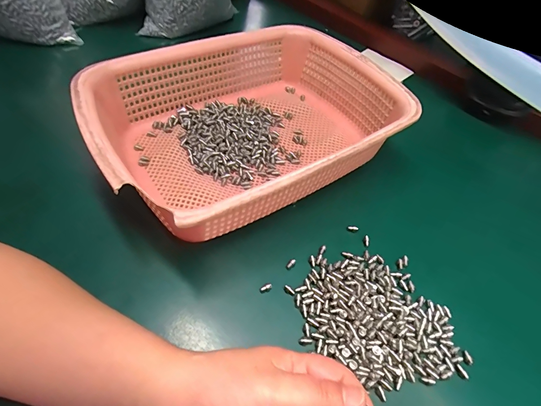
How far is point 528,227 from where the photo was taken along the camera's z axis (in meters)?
0.32

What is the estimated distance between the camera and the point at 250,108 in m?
0.40

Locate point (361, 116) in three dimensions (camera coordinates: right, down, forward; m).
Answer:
(0.107, -0.102, 0.380)

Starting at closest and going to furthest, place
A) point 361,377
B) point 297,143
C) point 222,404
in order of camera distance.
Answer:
point 222,404
point 361,377
point 297,143

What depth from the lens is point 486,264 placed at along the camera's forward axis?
0.32 m

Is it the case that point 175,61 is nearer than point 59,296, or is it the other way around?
point 59,296

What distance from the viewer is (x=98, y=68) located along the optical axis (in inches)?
11.81

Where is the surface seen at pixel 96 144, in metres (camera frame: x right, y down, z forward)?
(-0.129, -0.044, 0.241)

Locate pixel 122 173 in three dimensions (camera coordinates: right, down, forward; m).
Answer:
(-0.104, -0.021, 0.228)

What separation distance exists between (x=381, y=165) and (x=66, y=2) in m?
0.48

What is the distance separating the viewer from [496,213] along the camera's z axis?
0.33m

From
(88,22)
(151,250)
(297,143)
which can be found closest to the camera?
(151,250)

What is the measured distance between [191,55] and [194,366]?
307 mm

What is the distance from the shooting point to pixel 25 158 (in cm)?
73.2

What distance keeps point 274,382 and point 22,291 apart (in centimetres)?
15.6

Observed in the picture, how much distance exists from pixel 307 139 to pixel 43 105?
53.4 cm

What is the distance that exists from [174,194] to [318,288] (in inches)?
6.17

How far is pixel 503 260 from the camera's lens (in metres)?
0.32

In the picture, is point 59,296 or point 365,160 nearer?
point 59,296

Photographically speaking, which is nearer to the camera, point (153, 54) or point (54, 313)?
point (54, 313)

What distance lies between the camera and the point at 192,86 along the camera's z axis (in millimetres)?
373

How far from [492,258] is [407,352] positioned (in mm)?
152

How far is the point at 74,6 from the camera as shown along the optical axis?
1.501 ft
